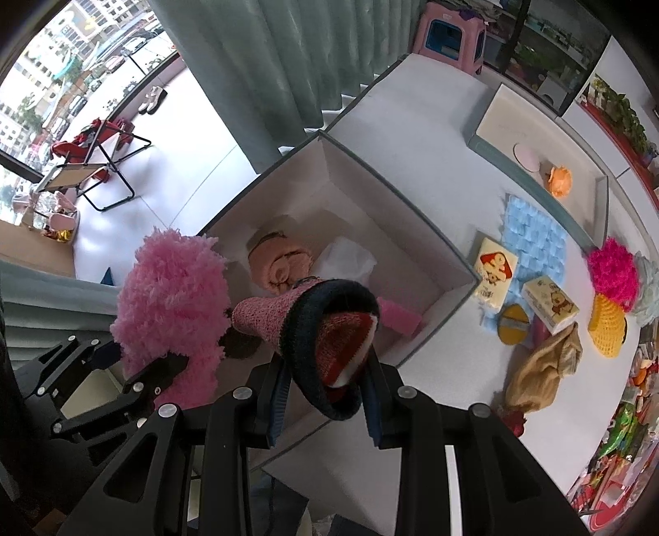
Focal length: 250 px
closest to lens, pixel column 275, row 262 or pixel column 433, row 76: pixel column 275, row 262
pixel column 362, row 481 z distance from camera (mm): 244
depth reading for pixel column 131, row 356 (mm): 129
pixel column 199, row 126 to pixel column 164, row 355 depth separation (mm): 953
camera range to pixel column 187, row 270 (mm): 144
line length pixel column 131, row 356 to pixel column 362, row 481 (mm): 293
